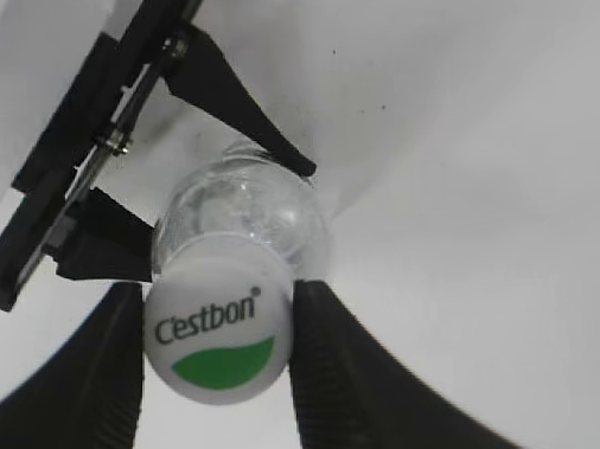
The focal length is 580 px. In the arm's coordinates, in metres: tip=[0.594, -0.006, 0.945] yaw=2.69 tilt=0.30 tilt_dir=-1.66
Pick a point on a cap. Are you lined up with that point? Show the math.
Cap: pixel (217, 337)
Going straight down, the gripper lands at: (220, 326)
Gap right in the picture: about 0.000 m
Gap up in the picture: about 0.001 m
Picture right, in the arm's axes = (cos(yaw), sin(yaw)) = (cos(2.69), sin(2.69)) = (-0.900, 0.436)
Picture up, in the arm's axes = (-sin(yaw), cos(yaw)) = (-0.436, -0.900)
Move = gap right * picture right + gap up * picture up = 0.000 * (-0.900, 0.436) + 0.001 * (-0.436, -0.900) = (0.000, -0.001) m
Goal = tip + move = (0.594, -0.006) + (0.000, -0.001) = (0.594, -0.007) m
Length of the move = sqrt(0.000^2 + (-0.001)^2) = 0.001 m
Lined up (within 0.02 m)? 0.001 < 0.02, so yes
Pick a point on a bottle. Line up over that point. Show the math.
Bottle: pixel (253, 209)
Going straight down, the gripper lands at: (220, 326)
Gap right in the picture: about 0.006 m
Gap up in the picture: about 0.021 m
Picture right, in the arm's axes = (cos(yaw), sin(yaw)) = (cos(2.69), sin(2.69)) = (-0.900, 0.436)
Picture up, in the arm's axes = (-sin(yaw), cos(yaw)) = (-0.436, -0.900)
Move = gap right * picture right + gap up * picture up = 0.006 * (-0.900, 0.436) + 0.021 * (-0.436, -0.900) = (-0.015, -0.016) m
Goal = tip + move = (0.594, -0.006) + (-0.015, -0.016) = (0.579, -0.022) m
Length of the move = sqrt((-0.015)^2 + (-0.016)^2) = 0.022 m
Lined up before moving (within 0.02 m)? 0.022 >= 0.02, so no
